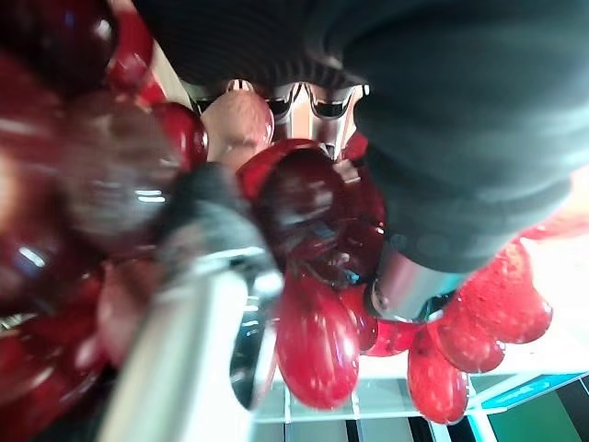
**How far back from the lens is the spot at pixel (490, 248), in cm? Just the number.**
6.4

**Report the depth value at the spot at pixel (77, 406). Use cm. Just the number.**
6.3

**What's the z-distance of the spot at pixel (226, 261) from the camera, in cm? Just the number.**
6.0

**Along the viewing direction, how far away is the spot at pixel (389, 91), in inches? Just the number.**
2.1

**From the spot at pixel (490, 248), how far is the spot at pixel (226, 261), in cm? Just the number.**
5.7

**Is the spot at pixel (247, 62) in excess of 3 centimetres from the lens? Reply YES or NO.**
YES

